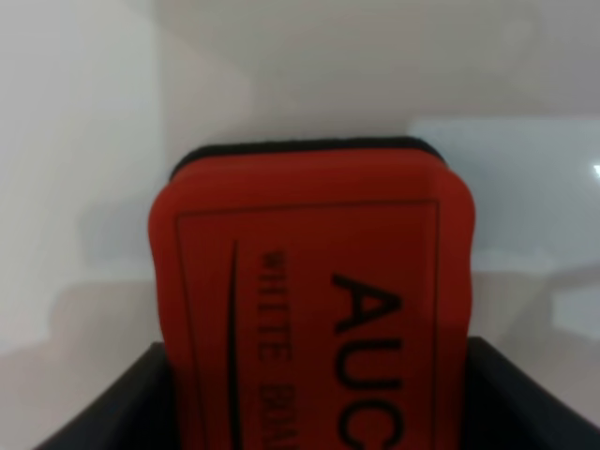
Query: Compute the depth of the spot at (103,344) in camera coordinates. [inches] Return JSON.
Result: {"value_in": 5.2}
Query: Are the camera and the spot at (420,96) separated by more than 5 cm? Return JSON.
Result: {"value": true}
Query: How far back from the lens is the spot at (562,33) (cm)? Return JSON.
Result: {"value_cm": 10.9}
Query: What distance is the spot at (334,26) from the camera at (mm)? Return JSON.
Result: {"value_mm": 107}
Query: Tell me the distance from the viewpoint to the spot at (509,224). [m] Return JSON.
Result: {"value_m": 0.125}
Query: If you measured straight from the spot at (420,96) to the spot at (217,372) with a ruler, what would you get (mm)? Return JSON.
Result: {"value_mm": 65}
